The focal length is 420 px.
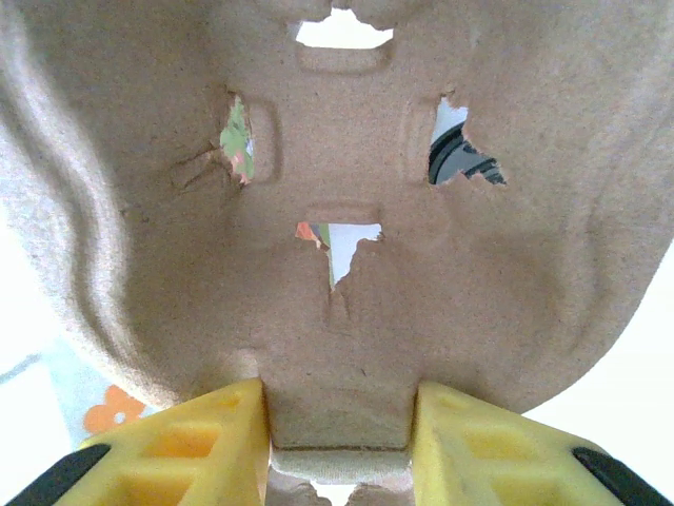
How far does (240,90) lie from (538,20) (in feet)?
0.189

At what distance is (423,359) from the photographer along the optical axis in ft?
0.287

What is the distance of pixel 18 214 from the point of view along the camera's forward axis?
0.063m

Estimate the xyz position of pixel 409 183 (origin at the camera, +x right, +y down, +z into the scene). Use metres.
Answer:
(0.018, -0.017, 0.102)

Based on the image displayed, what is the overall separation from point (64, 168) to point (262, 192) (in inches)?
1.74

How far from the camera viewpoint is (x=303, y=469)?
0.088 m

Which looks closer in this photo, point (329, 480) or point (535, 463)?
point (535, 463)

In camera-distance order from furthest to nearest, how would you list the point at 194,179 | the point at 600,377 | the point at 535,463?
the point at 600,377
the point at 194,179
the point at 535,463

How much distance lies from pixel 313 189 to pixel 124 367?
57mm

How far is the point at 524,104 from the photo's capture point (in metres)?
0.068

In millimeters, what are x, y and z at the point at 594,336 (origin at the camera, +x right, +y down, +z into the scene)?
(48, 15, 76)

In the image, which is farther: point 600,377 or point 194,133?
point 600,377

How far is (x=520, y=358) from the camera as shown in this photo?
8.0cm

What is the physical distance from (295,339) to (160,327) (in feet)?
0.090

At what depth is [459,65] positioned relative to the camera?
3.20 inches

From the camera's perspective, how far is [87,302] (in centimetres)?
7.3

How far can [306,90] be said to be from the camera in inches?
3.69

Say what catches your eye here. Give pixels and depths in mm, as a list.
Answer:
- pulp carrier (337, 211): 106 mm
